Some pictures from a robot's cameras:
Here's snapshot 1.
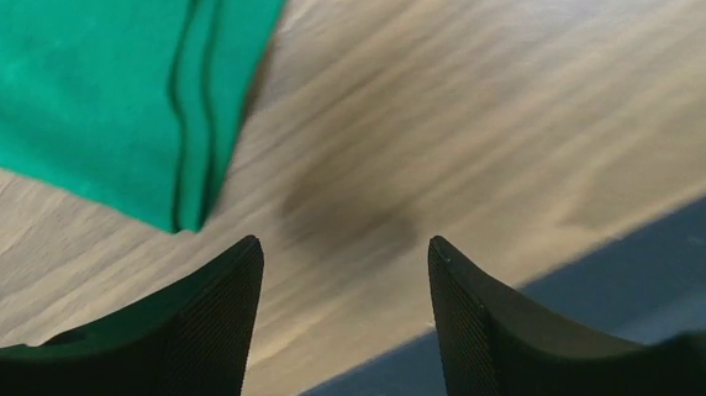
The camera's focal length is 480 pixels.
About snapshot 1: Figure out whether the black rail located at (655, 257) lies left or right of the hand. Right
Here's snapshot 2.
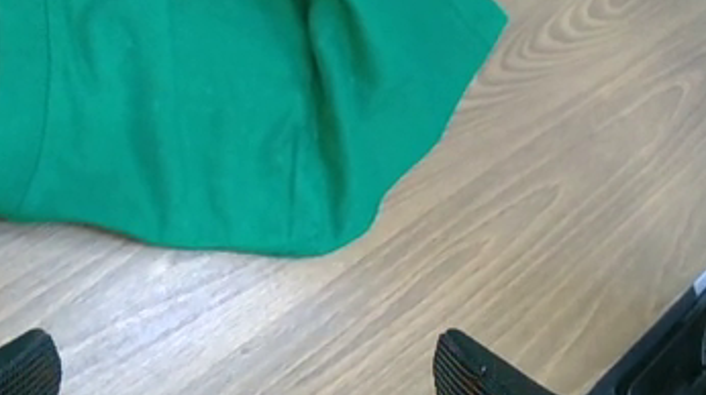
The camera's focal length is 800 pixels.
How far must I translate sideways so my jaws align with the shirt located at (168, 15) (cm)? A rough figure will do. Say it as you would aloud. Left three centimetres
